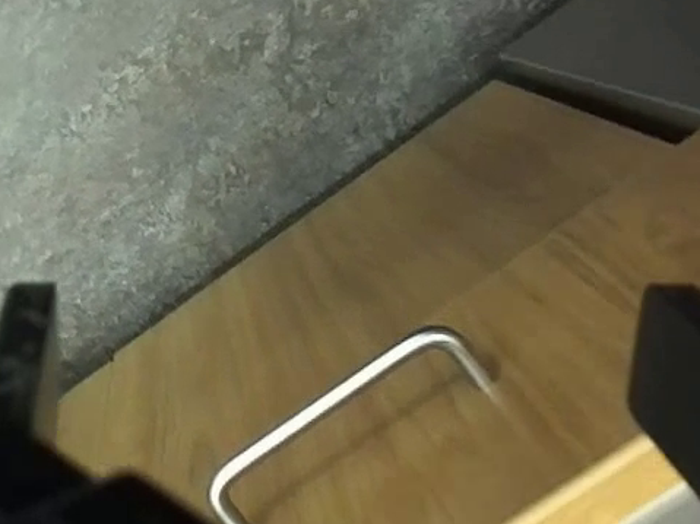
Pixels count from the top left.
* **the point at (544, 316) depth from viewpoint:** 16.6 inches
* **distance from camera to the point at (509, 337):** 16.6 inches
* **camera-nearest of the point at (69, 450) and the point at (383, 139):** The point at (69, 450)
* **the point at (94, 72) camera distance:** 43.1 inches
* **d(the point at (69, 450), the point at (12, 196)):** 12.5 inches
* **z offset the point at (12, 196) from the point at (485, 491):** 30.1 inches
